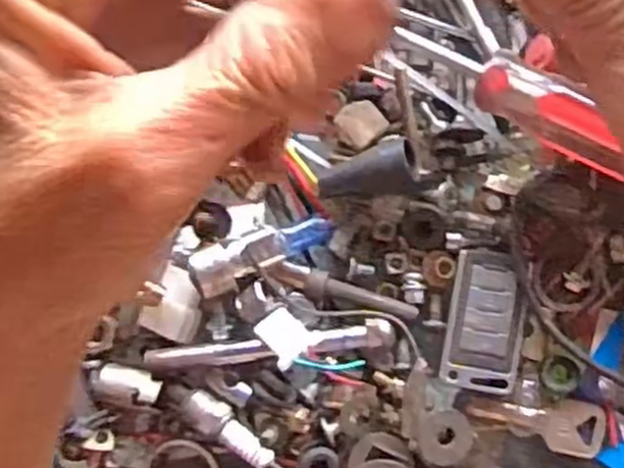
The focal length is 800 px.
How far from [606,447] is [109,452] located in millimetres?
208

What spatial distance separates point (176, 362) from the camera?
1.086 feet

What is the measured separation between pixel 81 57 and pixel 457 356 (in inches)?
8.26

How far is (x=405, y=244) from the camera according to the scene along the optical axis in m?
0.335

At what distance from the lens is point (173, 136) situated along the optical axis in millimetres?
155

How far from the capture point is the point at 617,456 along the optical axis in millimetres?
319

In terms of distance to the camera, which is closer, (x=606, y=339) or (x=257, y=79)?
(x=257, y=79)

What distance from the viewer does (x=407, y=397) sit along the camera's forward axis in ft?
1.085

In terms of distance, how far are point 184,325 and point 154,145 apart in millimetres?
194

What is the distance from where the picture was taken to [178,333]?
33.8 centimetres

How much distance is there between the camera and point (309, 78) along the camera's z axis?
0.521ft

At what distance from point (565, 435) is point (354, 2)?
0.231m

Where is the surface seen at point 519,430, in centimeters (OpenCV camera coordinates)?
(8.8, 8.3, 32.7)

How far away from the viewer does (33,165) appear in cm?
16.1

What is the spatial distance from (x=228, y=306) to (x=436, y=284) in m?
0.087

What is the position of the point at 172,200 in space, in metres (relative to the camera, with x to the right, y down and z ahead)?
(-0.026, -0.006, 0.160)

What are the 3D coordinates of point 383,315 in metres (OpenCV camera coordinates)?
(0.031, 0.034, 0.332)

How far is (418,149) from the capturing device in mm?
335

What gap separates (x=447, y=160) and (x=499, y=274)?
53 mm
